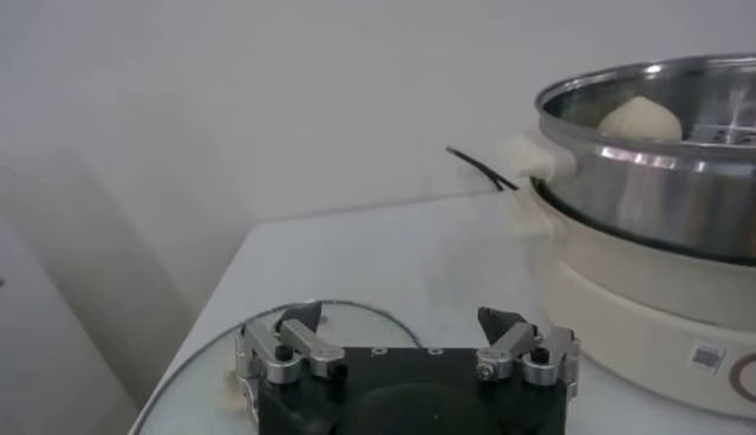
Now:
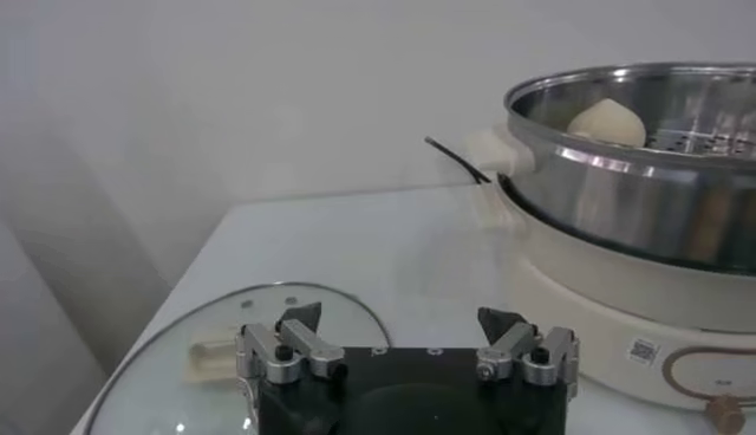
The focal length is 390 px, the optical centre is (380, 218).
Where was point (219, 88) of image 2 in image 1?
[239, 110]
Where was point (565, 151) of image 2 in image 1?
[604, 151]
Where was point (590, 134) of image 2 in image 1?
[622, 132]
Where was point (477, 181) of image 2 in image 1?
[500, 188]
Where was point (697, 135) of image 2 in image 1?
[737, 129]
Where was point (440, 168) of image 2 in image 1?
[462, 178]
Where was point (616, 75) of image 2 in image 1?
[648, 71]
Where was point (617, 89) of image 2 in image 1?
[649, 86]
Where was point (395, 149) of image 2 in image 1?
[416, 161]
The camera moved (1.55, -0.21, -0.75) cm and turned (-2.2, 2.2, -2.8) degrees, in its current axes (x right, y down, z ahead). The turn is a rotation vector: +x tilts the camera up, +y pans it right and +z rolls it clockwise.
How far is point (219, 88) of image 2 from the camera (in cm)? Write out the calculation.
Match in image 1: (239, 110)
Lens distortion: small
Without the rotation = (239, 110) rotated by (2.2, -2.2, 2.8) degrees = (226, 85)
Parallax in x = 226 - 219 = 7 px, too small to triangulate
Depth ≈ 61.7 cm
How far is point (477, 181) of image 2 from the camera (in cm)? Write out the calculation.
Match in image 1: (500, 188)
Lens distortion: small
Without the rotation = (500, 188) rotated by (2.2, -2.2, 2.8) degrees = (486, 179)
Parallax in x = 486 - 477 = 9 px, too small to triangulate
Depth ≈ 70.0 cm
